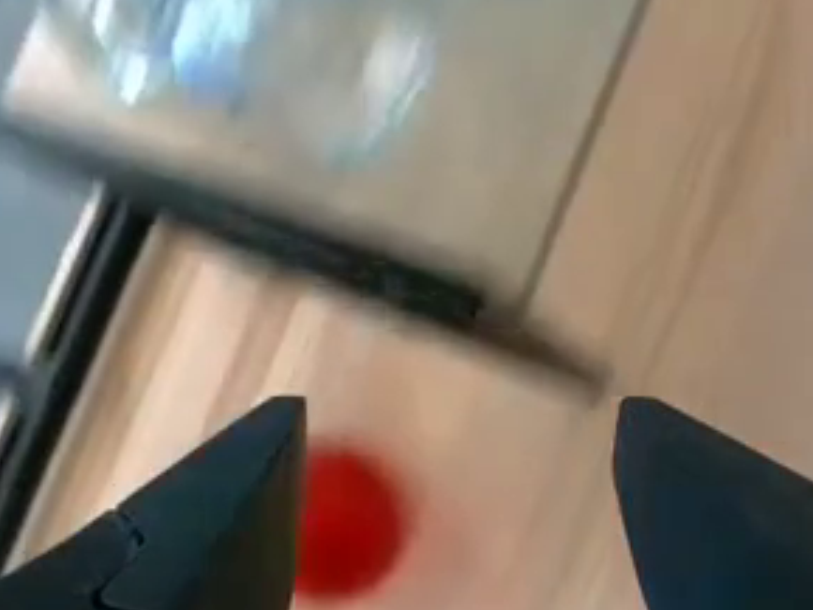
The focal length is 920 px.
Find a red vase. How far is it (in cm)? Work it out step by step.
Position in the image: (341, 524)
Endpoints: (349, 601), (367, 450)
Size in the image = √((367 − 349)² + (601 − 450)²) = 152 px
Physical size ≈ 6.2 cm
Distance = focal length × physical size / size in the image = 920 × 6.2 / 152 = 37.5 cm
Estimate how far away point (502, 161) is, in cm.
23.4
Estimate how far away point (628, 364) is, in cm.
35.6
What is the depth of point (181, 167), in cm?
27.2
